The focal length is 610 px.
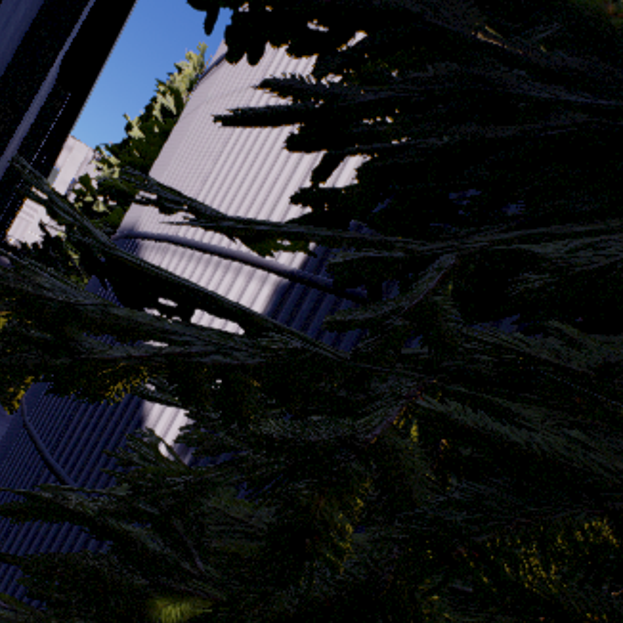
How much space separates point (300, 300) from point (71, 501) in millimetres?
3753

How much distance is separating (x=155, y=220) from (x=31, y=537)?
4326 mm

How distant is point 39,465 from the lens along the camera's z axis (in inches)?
278

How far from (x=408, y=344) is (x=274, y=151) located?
9.54 feet

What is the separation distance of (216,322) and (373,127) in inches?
134

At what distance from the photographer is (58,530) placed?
20.4 feet

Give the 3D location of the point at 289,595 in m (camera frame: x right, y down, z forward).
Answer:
(-0.07, 0.80, 1.68)

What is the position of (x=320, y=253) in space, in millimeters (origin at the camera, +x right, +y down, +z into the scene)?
(43, -534, 5981)

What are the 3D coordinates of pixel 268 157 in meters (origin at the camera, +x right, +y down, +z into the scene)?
(-0.52, -1.69, 6.97)

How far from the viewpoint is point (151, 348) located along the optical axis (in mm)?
2447

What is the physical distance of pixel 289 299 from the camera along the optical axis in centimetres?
593

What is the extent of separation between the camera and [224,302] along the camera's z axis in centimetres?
229

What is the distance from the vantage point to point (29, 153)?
17290mm

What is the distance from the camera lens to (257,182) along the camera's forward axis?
6887 millimetres

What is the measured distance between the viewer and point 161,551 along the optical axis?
2.18 meters

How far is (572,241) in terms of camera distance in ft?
8.96

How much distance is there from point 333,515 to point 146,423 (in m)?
5.21
